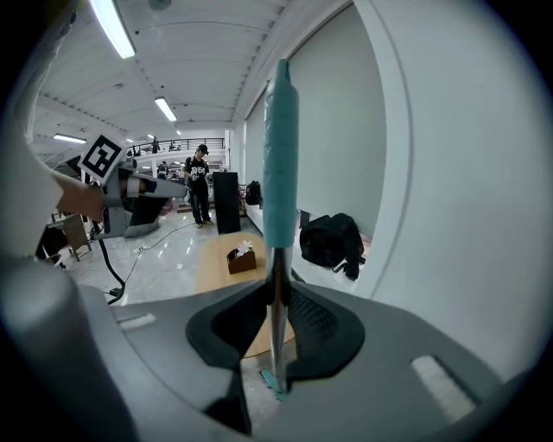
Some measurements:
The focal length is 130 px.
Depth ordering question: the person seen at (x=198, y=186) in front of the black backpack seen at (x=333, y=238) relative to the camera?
No.
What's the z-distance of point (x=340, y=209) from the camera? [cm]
About 90.7 cm.
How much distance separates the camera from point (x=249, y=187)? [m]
About 2.537 m.
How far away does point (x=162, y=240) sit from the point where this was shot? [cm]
About 181.3 cm.
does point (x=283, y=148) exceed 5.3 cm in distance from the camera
Yes.
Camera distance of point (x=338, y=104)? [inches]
About 27.8 in.
